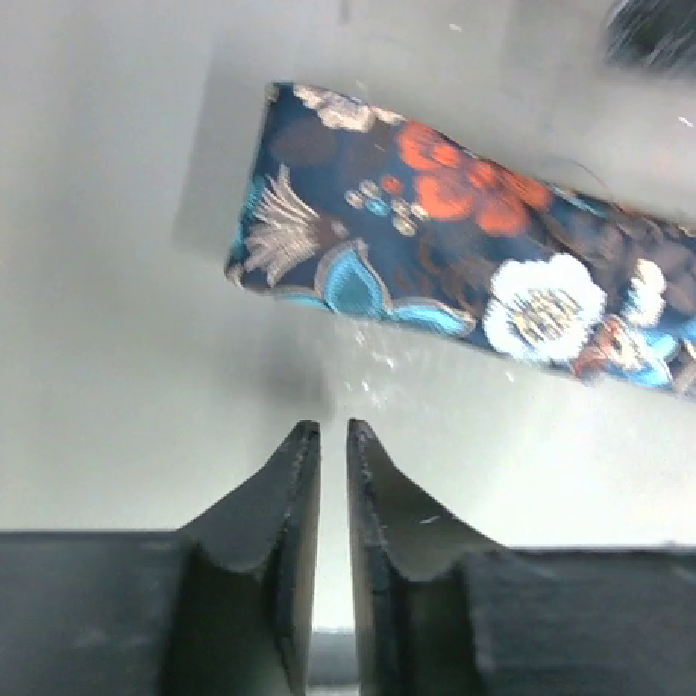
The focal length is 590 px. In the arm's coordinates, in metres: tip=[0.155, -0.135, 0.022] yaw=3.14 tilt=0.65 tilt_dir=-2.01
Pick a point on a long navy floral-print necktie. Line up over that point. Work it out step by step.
Long navy floral-print necktie: pixel (372, 220)
Spot straight below the gripper: (318, 417)
Offset right in the picture ≈ 0.000 m
Offset up in the picture ≈ 0.055 m
Picture right, in the arm's axes = (cos(yaw), sin(yaw)) = (cos(3.14), sin(3.14)) = (-1.000, 0.002)
Picture up, in the arm's axes = (-sin(yaw), cos(yaw)) = (-0.002, -1.000)
Move = offset right · picture right + offset up · picture up = 0.000 · (-1.000, 0.002) + 0.055 · (-0.002, -1.000) = (0.000, -0.055) m
Goal = tip + move = (0.155, -0.135) + (0.000, -0.055) = (0.155, -0.190) m
Length of the move = √(0.000² + (-0.055)²) = 0.055 m
Already lined up (within 0.02 m)? 0.055 ≥ 0.02, so no
